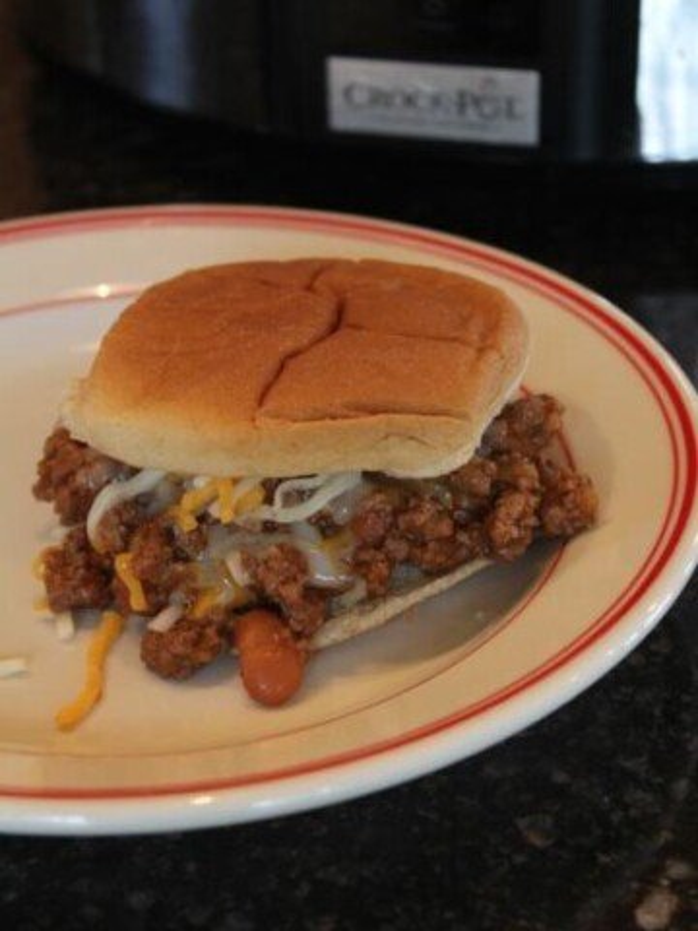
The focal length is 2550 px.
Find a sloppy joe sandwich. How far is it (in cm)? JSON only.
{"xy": [299, 460], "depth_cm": 54.6}
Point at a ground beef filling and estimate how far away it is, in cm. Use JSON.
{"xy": [280, 571], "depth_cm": 56.1}
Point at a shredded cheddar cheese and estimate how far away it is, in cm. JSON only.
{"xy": [92, 672], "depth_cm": 55.9}
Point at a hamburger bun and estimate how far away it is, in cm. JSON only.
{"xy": [303, 371], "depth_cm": 56.1}
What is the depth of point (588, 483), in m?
0.56
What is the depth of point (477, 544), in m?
0.57
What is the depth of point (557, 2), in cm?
67.4
